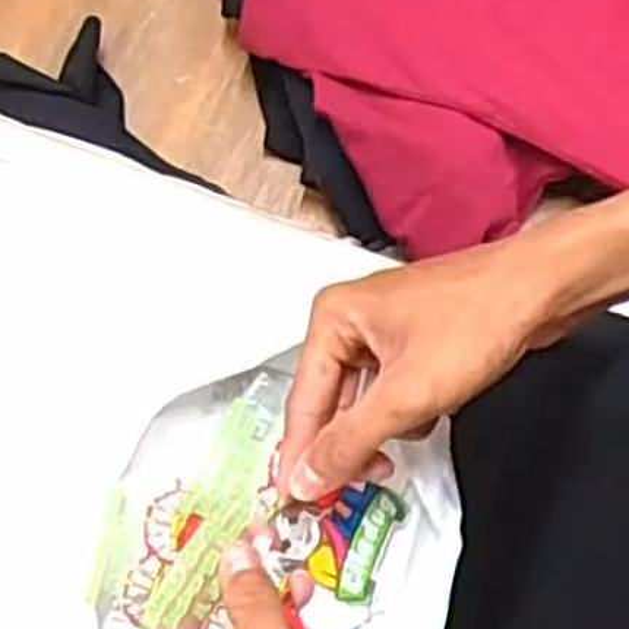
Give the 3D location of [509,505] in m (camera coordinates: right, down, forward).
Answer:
(0.127, 0.124, 0.704)

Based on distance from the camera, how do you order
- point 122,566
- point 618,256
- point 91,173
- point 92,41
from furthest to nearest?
point 92,41 > point 91,173 > point 122,566 > point 618,256

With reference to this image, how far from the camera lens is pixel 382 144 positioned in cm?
69.3

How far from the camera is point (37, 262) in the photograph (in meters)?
0.60

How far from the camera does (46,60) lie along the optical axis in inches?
31.04

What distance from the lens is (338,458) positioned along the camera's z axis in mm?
429

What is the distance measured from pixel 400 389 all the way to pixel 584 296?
0.08 m

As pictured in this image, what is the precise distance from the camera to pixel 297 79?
741 millimetres

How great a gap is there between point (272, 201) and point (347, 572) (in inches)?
13.04

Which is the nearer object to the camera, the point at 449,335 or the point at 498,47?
the point at 449,335

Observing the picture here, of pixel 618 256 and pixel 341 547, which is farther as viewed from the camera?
pixel 341 547

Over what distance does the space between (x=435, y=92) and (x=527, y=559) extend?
30.6cm

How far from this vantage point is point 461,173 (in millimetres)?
692

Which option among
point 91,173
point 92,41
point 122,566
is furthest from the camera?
point 92,41

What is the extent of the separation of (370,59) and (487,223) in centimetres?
13.0

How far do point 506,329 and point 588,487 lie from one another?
1.090 ft

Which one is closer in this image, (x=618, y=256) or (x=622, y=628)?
(x=618, y=256)

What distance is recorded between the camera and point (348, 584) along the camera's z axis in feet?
1.68

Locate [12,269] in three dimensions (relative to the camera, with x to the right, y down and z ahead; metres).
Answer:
(-0.169, -0.025, 0.605)

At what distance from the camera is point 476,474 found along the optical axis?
0.70 metres

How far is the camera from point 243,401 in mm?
531

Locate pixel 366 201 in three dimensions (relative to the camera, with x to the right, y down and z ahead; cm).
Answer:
(3.5, -7.6, 72.4)

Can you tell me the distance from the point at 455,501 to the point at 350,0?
348mm
